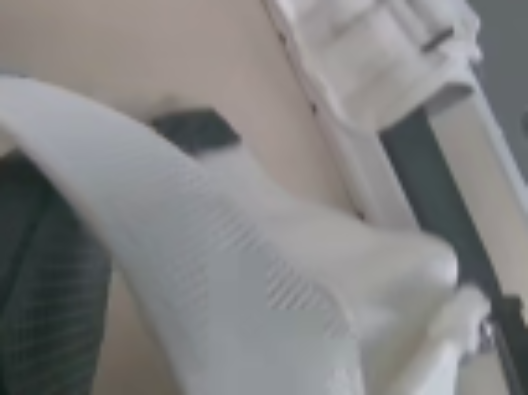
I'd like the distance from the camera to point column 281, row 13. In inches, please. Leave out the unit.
12.3
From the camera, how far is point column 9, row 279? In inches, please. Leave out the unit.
2.5
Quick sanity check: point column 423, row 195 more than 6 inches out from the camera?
yep
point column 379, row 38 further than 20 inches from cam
nope
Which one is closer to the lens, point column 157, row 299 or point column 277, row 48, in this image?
point column 157, row 299
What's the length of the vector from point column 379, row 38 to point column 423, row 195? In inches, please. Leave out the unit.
2.9
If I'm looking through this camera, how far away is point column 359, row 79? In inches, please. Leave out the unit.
12.0
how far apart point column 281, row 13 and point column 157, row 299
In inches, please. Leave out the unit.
9.9
